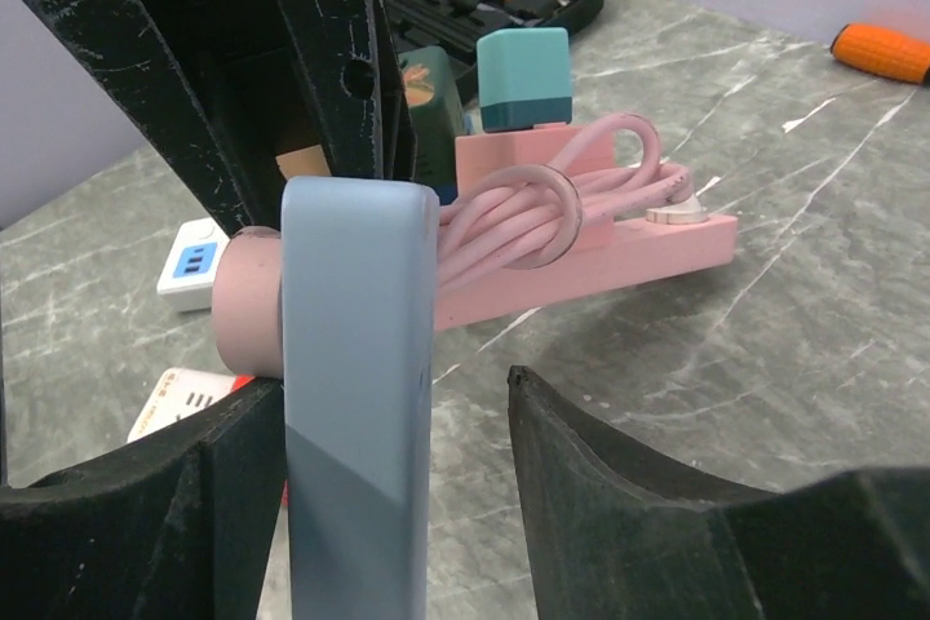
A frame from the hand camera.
The white power strip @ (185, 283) is placed, relative to the light blue socket block @ (361, 225), to the left in this shot.
Distance to the camera of the white power strip, compared with the light blue socket block @ (361, 225): farther.
